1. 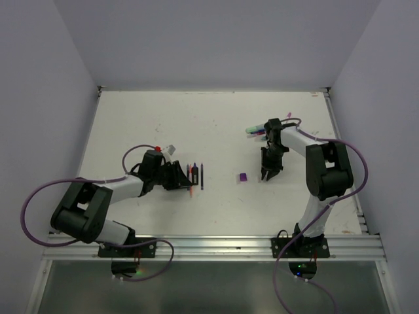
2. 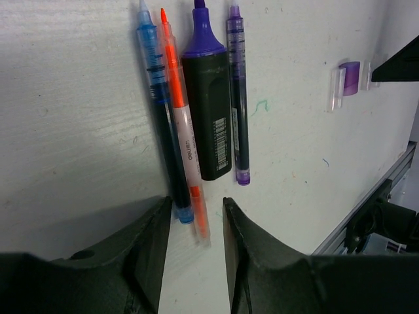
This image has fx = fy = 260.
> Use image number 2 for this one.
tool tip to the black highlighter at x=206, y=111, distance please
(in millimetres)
51 mm.
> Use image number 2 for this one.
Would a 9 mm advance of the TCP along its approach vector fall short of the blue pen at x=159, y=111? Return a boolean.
True
